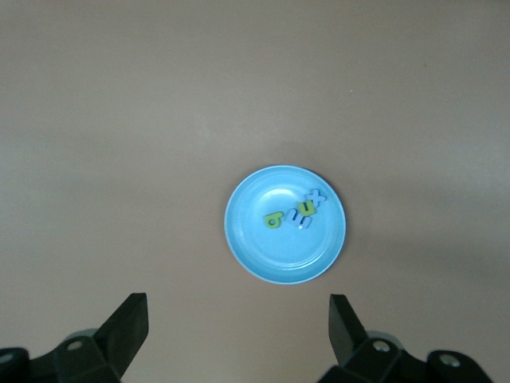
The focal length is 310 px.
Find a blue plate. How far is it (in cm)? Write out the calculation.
Position in the image: (284, 215)
Edge pixels: (242, 181), (328, 267)
Size in pixels = sqrt((328 - 242)^2 + (267 - 181)^2) = 122 px
Actual size: about 19.8 cm
Depth = focal length * actual size / size in pixels = 310 * 19.8 / 122 = 50.3 cm
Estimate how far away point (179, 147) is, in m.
0.557
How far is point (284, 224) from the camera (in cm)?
52.9
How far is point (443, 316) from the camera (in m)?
0.497
